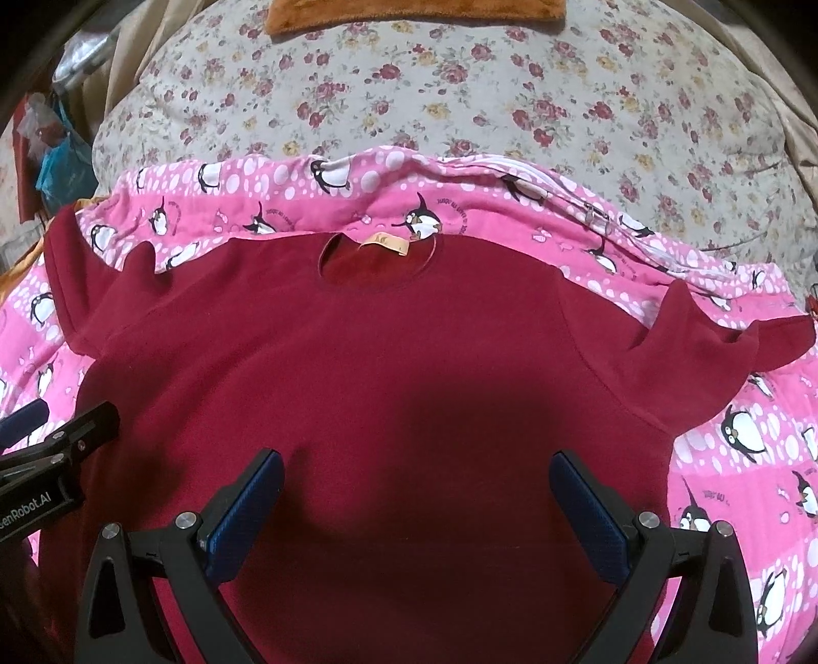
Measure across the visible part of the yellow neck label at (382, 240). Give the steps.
Real size ≈ 3.8 cm
Edge pixels: (368, 237), (408, 248)
Size in pixels = √((408 - 368)² + (248 - 237)²) = 41 px
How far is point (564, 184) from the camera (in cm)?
23.9
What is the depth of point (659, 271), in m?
0.25
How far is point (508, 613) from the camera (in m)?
0.08
